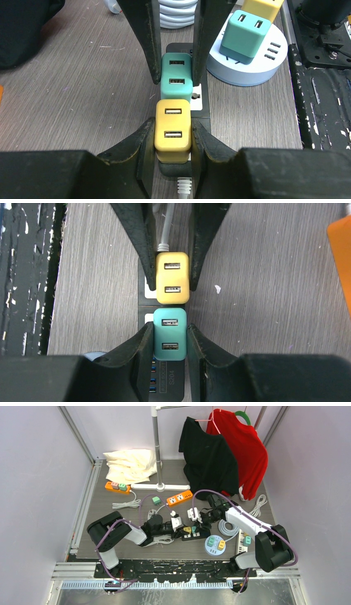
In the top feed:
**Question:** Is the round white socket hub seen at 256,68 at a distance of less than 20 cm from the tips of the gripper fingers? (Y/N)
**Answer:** Y

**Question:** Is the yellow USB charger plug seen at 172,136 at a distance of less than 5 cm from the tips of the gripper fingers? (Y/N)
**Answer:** Y

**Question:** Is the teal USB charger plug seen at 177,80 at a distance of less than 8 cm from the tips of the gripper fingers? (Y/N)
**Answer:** Y

